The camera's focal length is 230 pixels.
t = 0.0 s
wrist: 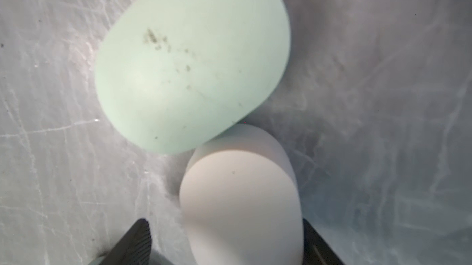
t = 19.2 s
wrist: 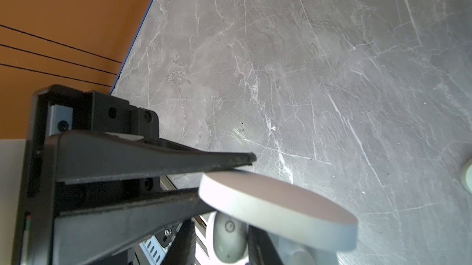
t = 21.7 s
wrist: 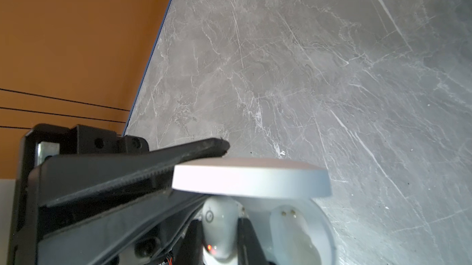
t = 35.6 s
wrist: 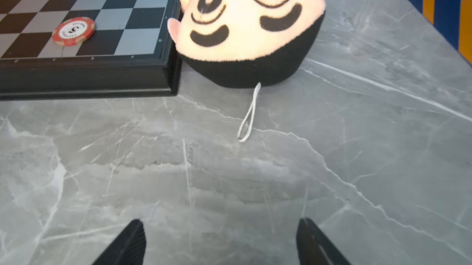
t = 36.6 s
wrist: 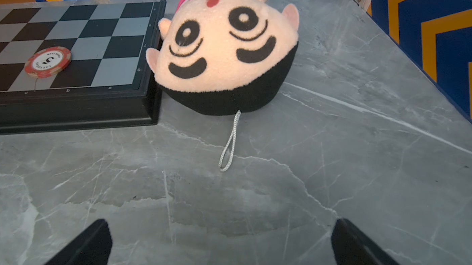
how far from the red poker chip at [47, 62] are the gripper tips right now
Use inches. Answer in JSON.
{"estimate_in": 8.7}
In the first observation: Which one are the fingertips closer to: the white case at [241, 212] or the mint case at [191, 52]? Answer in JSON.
{"estimate": "white case"}
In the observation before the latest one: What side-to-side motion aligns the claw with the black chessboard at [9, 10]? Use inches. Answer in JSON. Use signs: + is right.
{"right_in": -9.3}
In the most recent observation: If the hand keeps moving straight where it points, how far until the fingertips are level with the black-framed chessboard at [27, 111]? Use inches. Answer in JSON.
{"estimate_in": 4.5}
